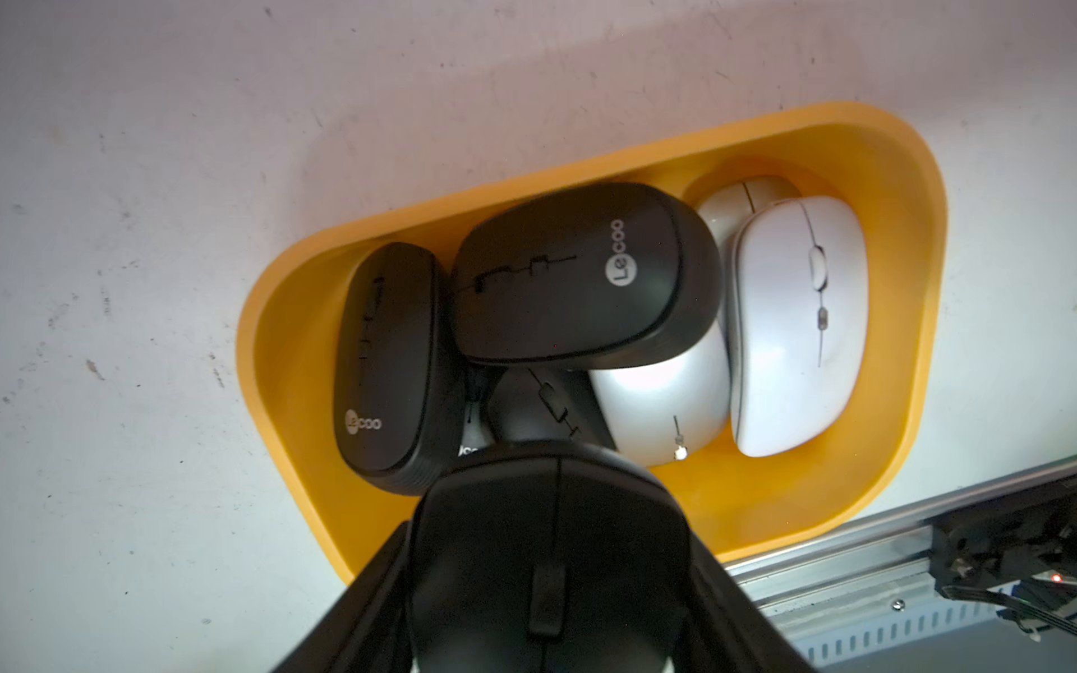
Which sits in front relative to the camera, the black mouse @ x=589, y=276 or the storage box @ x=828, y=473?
The black mouse.
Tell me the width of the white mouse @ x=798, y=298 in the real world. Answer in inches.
Roughly 2.3 inches.
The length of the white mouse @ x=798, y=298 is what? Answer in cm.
Roughly 10.4 centimetres.
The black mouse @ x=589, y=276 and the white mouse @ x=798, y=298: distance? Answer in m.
Roughly 0.091 metres.
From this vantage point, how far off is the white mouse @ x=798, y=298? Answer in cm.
Roughly 15.1 centimetres.
